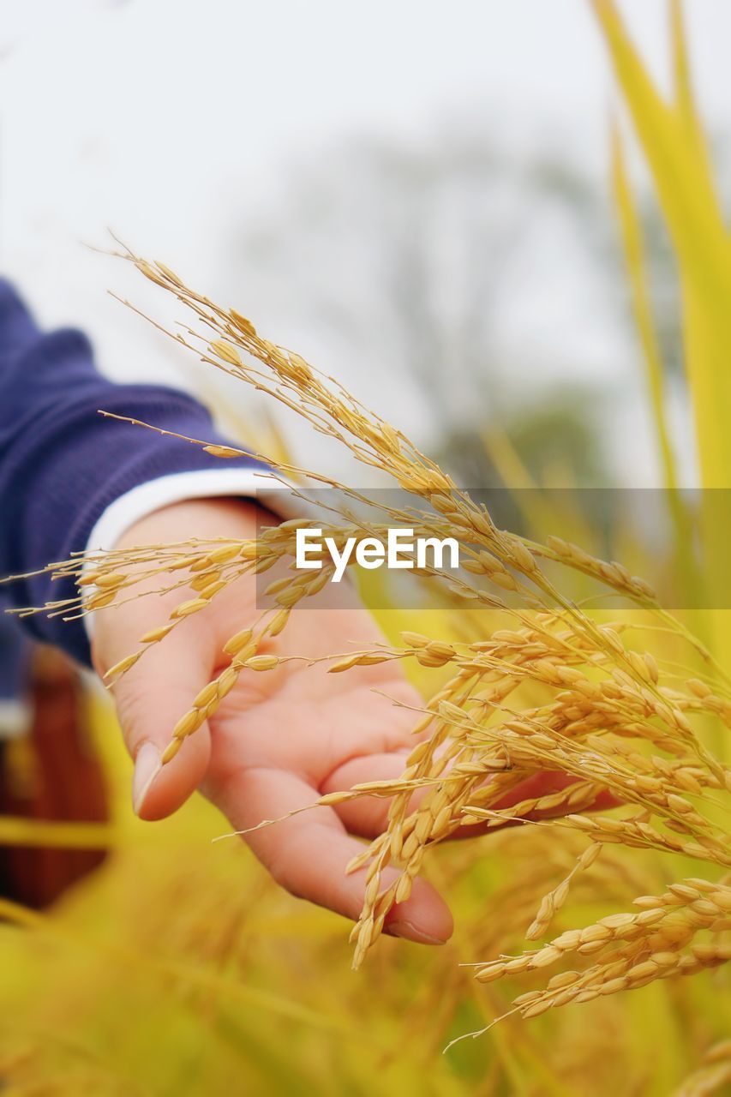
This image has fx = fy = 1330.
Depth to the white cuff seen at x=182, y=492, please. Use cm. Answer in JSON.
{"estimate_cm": 51.0}
